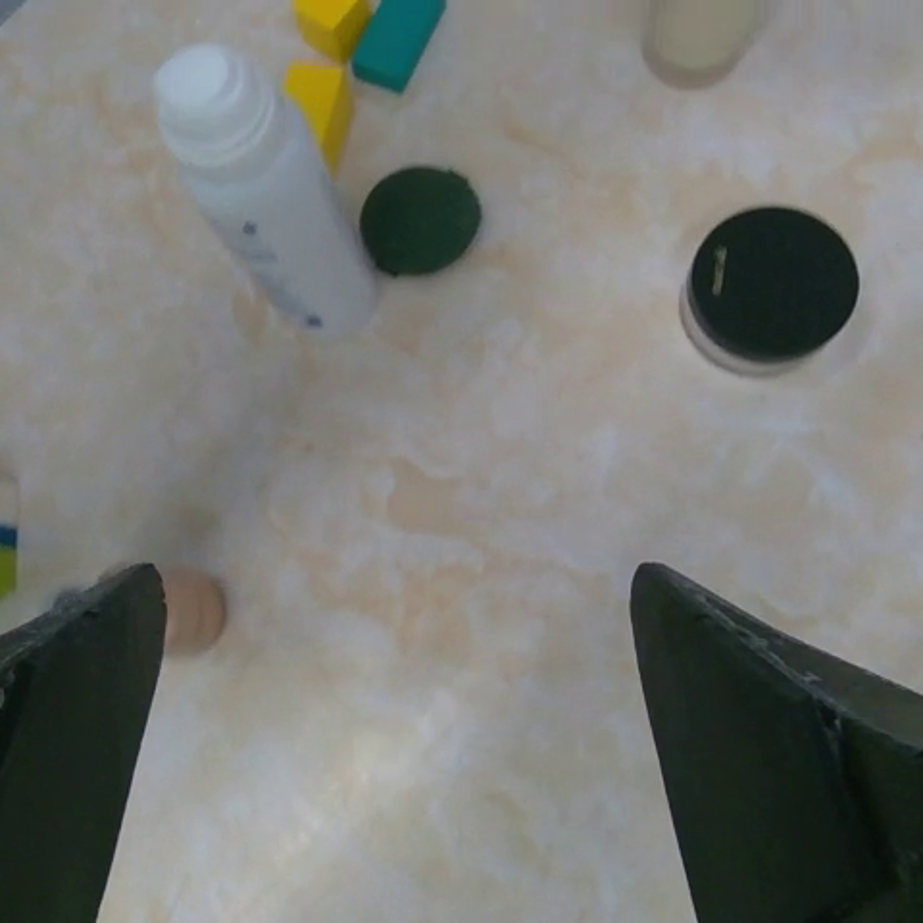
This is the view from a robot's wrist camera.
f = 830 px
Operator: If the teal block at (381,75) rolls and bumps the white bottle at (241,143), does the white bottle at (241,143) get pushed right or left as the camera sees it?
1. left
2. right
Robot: 1
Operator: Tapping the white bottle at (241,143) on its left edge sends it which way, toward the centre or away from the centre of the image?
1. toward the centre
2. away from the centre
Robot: 1
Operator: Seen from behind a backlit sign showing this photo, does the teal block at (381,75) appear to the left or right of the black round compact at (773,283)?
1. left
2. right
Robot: 2
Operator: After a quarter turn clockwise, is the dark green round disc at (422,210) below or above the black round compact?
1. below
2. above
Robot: 2
